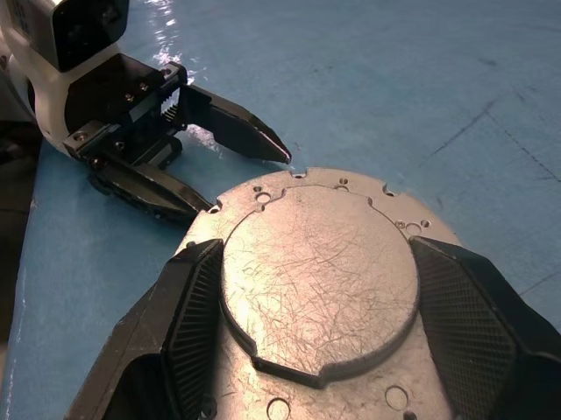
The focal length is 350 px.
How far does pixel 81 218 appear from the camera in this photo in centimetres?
19.5

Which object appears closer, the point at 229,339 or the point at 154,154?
the point at 229,339

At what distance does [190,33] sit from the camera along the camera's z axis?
0.335m

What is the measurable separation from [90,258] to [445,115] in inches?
8.54

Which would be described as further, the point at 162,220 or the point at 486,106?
the point at 486,106

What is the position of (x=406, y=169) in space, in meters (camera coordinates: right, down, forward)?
(0.070, -0.022, 0.187)

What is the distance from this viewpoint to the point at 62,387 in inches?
5.39

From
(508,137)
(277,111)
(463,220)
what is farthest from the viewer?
(277,111)

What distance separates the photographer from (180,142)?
21.2 centimetres

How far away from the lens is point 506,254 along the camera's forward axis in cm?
15.4

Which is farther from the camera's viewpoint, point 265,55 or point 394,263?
point 265,55

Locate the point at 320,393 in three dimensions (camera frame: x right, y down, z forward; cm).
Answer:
(1.0, 4.2, 7.9)

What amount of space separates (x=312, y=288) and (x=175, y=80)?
0.485 ft

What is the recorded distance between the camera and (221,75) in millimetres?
276

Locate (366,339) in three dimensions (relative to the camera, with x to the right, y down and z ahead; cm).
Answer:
(2.2, 3.1, 8.2)

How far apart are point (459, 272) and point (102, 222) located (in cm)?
17.8

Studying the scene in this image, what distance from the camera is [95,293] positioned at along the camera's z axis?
0.532 ft

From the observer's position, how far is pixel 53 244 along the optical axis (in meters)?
0.186

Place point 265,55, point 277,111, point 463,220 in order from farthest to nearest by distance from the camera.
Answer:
point 265,55 > point 277,111 > point 463,220

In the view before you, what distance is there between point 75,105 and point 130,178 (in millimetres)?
47

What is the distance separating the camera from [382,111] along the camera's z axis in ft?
0.712

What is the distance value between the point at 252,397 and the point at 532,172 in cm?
18.1

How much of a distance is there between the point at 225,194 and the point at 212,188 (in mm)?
76
